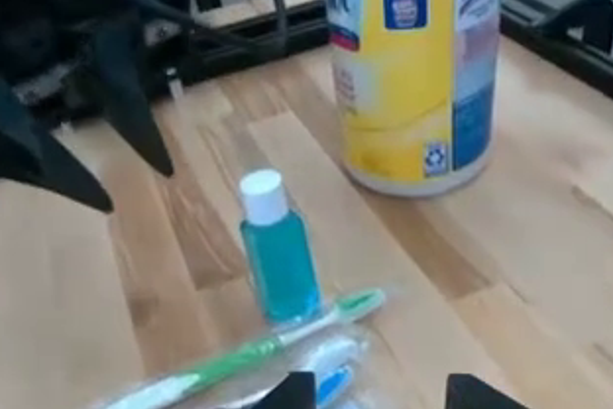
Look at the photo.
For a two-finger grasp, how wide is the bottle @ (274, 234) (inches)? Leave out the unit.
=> 1.3
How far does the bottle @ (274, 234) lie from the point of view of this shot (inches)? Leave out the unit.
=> 13.2
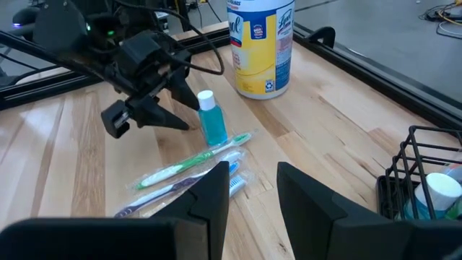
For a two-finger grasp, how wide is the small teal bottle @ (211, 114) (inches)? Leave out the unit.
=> 1.3
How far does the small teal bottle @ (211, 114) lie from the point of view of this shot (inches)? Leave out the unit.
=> 13.3
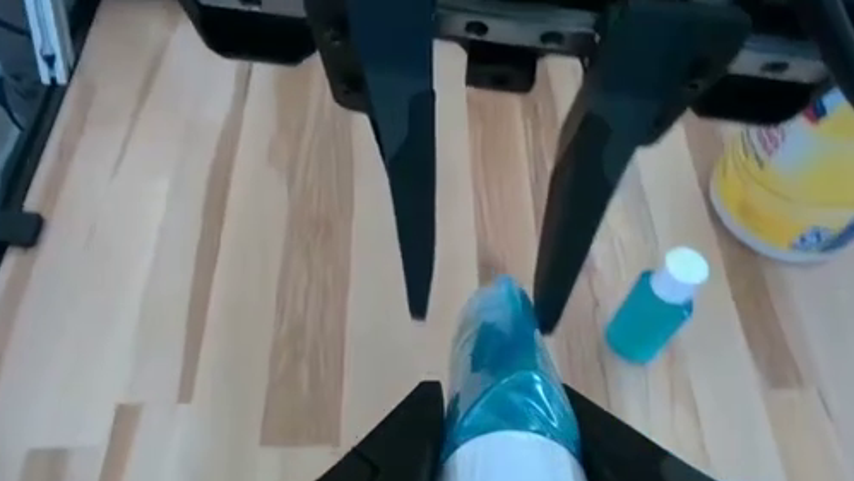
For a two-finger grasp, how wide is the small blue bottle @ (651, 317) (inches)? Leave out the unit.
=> 1.2
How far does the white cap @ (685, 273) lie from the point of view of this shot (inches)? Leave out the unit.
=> 11.0
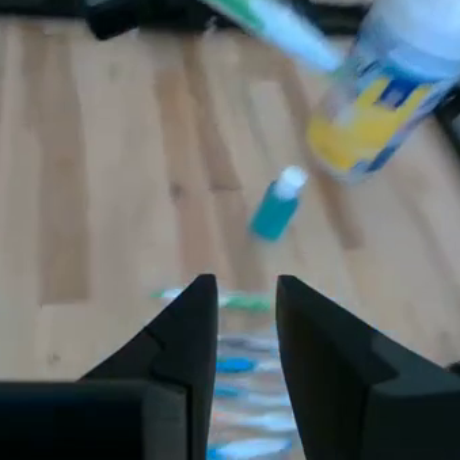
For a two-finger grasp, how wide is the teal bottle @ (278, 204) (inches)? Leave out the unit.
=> 1.3
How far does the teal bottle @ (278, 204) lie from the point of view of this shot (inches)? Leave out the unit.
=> 16.7
